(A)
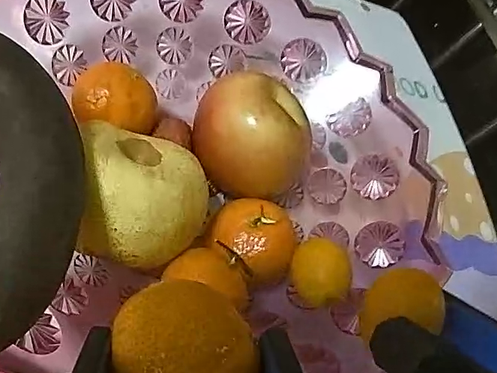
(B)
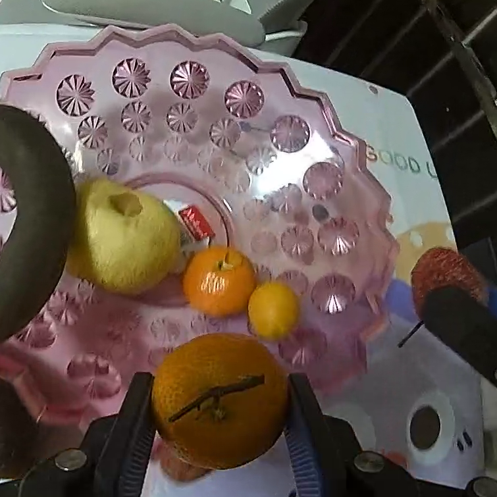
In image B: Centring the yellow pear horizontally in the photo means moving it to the right.
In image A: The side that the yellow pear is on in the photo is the left.
